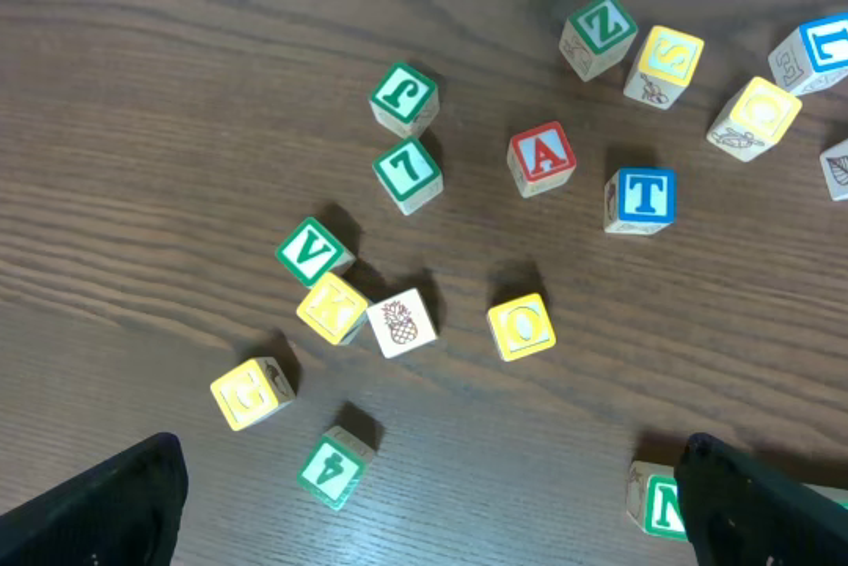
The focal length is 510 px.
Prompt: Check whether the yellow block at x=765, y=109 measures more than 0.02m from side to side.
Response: yes

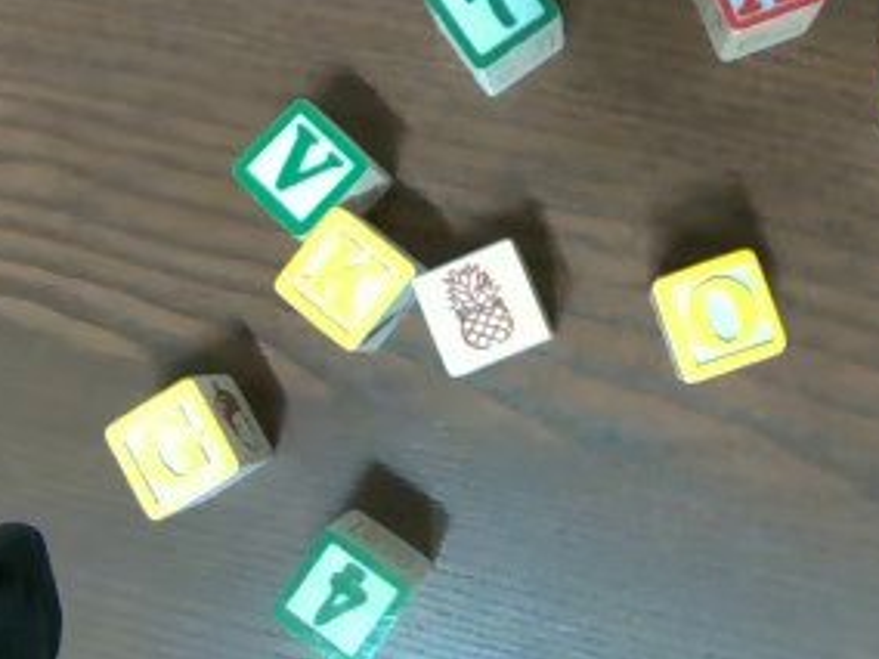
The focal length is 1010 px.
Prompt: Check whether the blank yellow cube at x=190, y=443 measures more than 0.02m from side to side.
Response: yes

